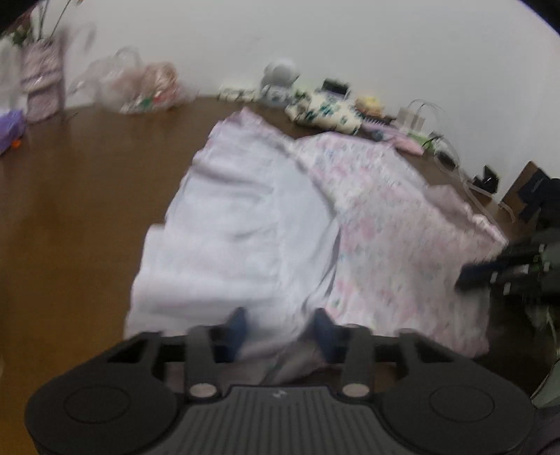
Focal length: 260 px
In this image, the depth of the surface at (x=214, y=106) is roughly 494 mm.
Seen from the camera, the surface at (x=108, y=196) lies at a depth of 229 mm.
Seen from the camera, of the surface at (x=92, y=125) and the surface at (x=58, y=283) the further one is the surface at (x=92, y=125).
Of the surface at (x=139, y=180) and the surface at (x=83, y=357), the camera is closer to the surface at (x=83, y=357).
